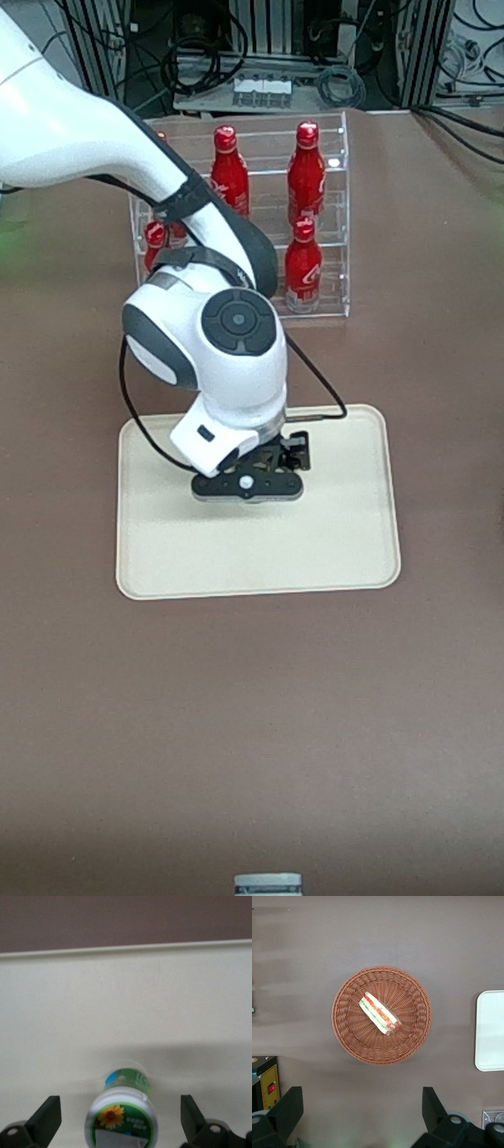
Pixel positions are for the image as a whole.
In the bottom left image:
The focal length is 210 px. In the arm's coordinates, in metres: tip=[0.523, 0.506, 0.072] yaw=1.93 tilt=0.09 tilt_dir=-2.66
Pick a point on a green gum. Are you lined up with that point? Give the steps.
Green gum: at (121, 1114)
Going straight down, the gripper lands at: (121, 1097)
Offset right in the picture ≈ 0.000 m
Offset up in the picture ≈ -0.011 m
Picture right, in the arm's axes = (cos(yaw), sin(yaw)) = (cos(1.93), sin(1.93)) = (-0.352, 0.936)
Picture up, in the arm's axes = (-sin(yaw), cos(yaw)) = (-0.936, -0.352)
Move = offset right · picture right + offset up · picture up = 0.000 · (-0.352, 0.936) + (-0.011) · (-0.936, -0.352) = (0.010, 0.004) m
Target = tip + move = (0.523, 0.506) + (0.010, 0.004) = (0.533, 0.510) m
Length of the move = √(0.010² + 0.004²) = 0.011 m
Lined up (within 0.02 m)? 0.011 < 0.02, so yes
